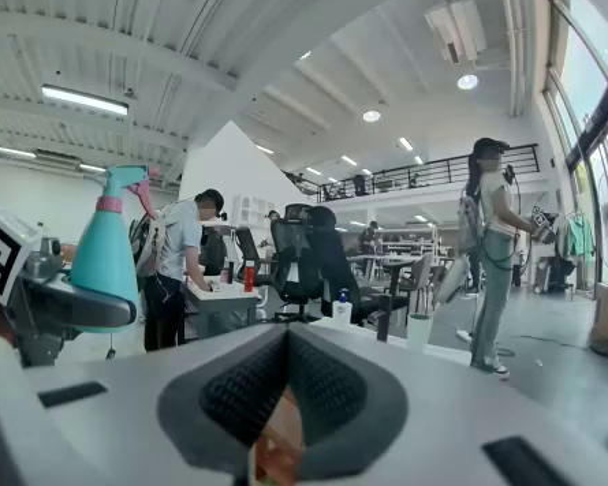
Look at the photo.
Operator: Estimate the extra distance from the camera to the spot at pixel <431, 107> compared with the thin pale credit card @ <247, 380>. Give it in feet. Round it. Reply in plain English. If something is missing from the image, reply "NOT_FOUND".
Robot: NOT_FOUND
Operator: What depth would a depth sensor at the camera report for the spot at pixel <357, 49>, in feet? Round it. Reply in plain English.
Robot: Seen from the camera, the spot at pixel <357, 49> lies at a depth of 12 ft.
